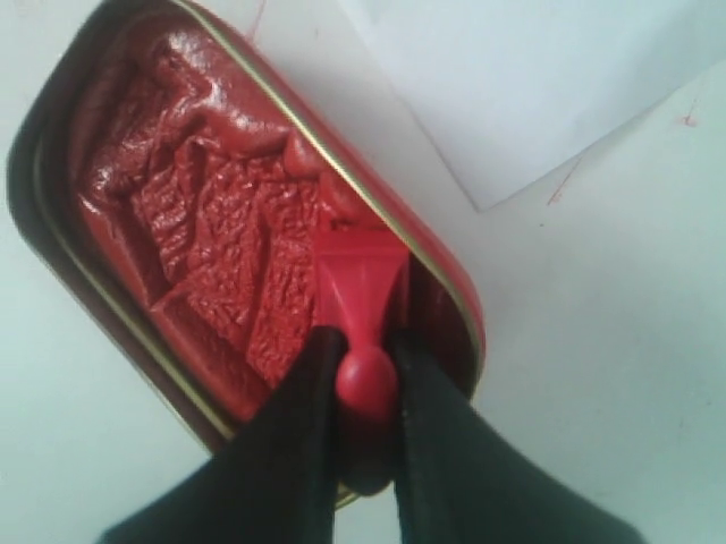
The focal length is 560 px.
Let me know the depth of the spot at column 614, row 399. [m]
0.184 metres
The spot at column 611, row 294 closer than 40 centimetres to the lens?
yes
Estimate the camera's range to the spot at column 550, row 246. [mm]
177 millimetres
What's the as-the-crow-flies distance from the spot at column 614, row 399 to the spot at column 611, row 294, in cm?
3.5 centimetres
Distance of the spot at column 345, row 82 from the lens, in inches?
6.7 inches
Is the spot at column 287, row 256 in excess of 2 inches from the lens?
yes
